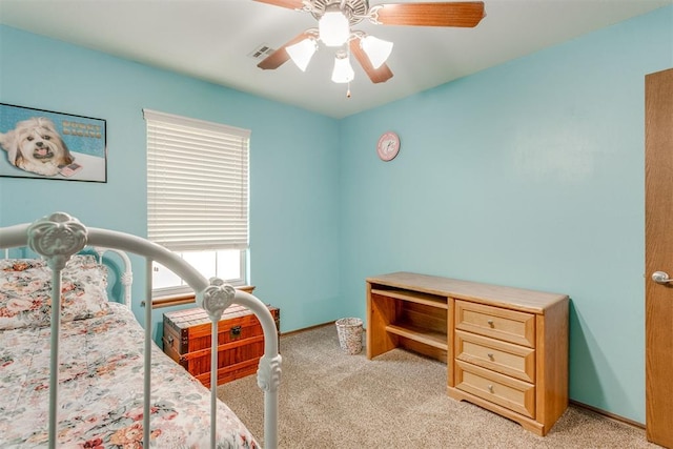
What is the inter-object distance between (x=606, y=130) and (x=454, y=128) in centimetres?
102

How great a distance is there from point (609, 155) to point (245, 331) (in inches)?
108

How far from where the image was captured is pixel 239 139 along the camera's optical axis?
2.98 metres

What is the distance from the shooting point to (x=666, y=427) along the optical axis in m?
1.69

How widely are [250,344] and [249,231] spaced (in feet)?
3.40

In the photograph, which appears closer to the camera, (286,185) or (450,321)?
(450,321)

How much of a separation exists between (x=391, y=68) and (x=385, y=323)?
214cm

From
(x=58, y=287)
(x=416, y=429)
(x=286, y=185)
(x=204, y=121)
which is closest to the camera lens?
(x=58, y=287)

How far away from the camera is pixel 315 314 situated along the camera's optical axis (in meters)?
3.55

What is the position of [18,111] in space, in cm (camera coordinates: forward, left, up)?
(200, 198, 70)

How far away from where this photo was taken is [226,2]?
68.9 inches

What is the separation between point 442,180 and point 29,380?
2.77 m

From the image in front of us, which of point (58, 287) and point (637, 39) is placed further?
point (637, 39)

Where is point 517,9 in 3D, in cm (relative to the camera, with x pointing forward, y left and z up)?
(181, -102, 121)

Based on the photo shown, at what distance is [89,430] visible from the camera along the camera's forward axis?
2.62 feet

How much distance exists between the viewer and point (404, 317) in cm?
304

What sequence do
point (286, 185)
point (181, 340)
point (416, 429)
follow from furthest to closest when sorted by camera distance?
point (286, 185)
point (181, 340)
point (416, 429)

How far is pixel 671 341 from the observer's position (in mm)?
1671

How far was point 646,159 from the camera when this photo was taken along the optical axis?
1760 mm

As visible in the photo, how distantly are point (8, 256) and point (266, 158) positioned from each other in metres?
1.97

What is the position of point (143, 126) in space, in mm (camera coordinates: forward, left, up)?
(2459, 1477, 748)

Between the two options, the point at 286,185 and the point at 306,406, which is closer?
the point at 306,406

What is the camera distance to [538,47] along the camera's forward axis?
219 centimetres
